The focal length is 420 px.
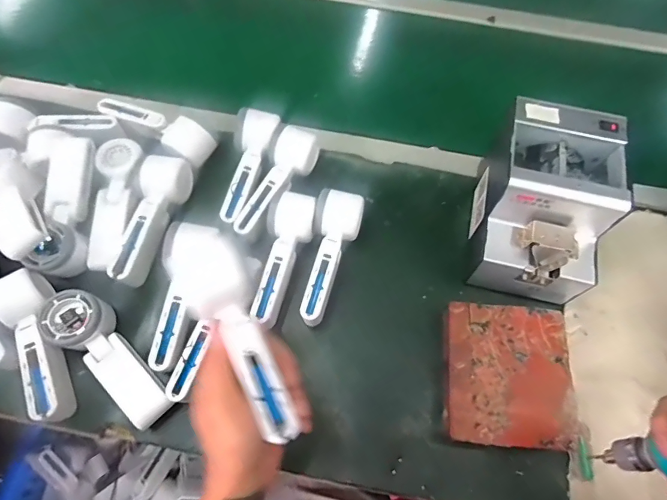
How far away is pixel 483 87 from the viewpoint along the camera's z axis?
3.652 ft

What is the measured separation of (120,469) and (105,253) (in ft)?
1.571

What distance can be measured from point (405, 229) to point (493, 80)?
2.489 ft

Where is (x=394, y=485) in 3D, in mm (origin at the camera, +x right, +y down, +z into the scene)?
(62, 235, 415)

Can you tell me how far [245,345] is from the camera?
0.330 meters

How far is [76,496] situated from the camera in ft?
2.429

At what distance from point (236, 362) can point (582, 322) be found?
40.3 centimetres

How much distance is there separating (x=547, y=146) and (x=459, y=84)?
2.624 ft

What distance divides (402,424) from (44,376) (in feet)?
1.199

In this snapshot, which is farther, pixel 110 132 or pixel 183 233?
pixel 110 132

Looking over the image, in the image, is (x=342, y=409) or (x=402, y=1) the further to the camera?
(x=402, y=1)

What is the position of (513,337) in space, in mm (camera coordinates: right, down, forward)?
(195, 94, 441)

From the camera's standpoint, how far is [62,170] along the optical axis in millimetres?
515

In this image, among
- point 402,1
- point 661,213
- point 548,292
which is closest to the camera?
point 548,292

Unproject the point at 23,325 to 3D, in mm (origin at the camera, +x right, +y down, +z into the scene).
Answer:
(-318, 77, 452)

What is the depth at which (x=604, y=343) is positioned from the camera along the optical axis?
474 millimetres

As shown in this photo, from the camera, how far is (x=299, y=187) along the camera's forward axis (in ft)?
1.855

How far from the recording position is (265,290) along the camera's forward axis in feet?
1.542

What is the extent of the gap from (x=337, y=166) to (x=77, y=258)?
33.1 cm

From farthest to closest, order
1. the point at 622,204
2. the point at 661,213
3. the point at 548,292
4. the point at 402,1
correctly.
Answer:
the point at 402,1 → the point at 661,213 → the point at 548,292 → the point at 622,204

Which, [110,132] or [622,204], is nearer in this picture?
[622,204]

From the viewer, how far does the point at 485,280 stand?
0.474 meters

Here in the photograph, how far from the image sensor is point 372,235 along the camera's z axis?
0.540m
